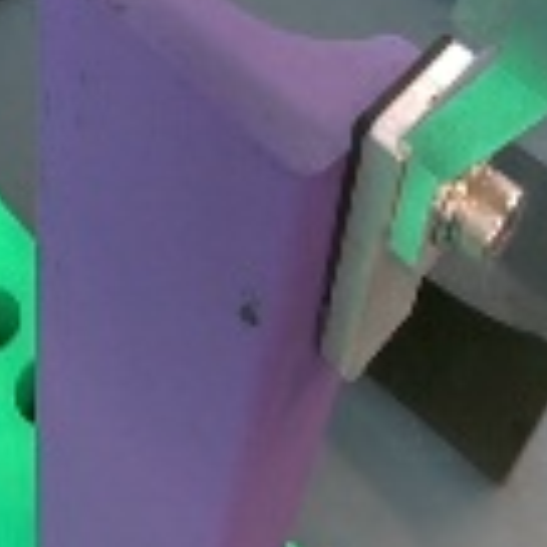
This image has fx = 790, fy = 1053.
Query: I want the one farther from the camera, the surface at <92, 288> or the surface at <439, 298>.
Result: surface at <439, 298>
Query: How far from the camera would you say the surface at <148, 459> is? (Unit: inches) Number only.
Result: 6.2
Query: Check whether the surface at <388, 509> lies at a greater depth than the surface at <398, 82>.
Result: yes
Query: Which is nearest the camera out of the surface at <338, 403> and the surface at <218, 529>?
Result: surface at <218, 529>
